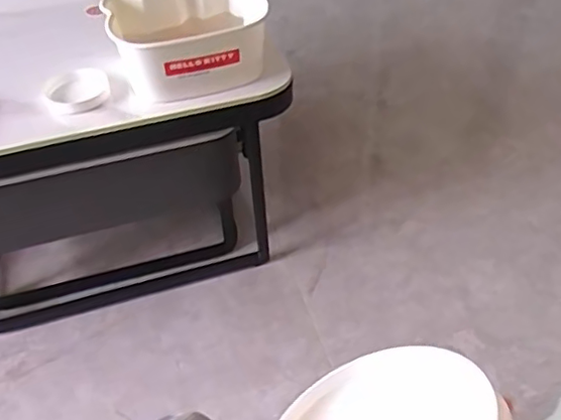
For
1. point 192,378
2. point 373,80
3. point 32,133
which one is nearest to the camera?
point 32,133

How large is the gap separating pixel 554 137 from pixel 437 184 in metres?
0.43

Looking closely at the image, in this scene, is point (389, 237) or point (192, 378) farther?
point (389, 237)

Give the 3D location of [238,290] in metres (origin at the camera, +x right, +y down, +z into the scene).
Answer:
(-0.086, 0.165, 1.223)

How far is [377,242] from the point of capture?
1.30 meters

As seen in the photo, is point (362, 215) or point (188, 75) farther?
point (362, 215)

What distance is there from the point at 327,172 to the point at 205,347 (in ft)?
1.75

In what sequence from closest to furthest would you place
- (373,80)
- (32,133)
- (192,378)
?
(32,133) < (192,378) < (373,80)

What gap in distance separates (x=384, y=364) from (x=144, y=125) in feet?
2.56

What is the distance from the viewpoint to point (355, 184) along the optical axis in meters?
1.45

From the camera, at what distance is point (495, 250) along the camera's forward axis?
4.183 ft

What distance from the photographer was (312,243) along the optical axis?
4.273 feet

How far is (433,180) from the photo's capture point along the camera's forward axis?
1394mm

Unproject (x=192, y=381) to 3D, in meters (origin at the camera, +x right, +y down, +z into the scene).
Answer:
(-0.166, 0.321, 1.122)

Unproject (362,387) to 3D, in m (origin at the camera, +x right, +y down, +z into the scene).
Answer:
(0.039, 0.084, 0.285)

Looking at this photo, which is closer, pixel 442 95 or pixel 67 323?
pixel 67 323

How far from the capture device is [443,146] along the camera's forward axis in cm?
173.0

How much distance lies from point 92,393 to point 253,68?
64.7cm

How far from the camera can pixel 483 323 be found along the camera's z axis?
45.69 inches

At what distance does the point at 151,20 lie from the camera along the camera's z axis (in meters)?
1.07

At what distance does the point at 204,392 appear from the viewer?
1.12m

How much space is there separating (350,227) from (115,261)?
1.710ft

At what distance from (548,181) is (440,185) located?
0.810 ft
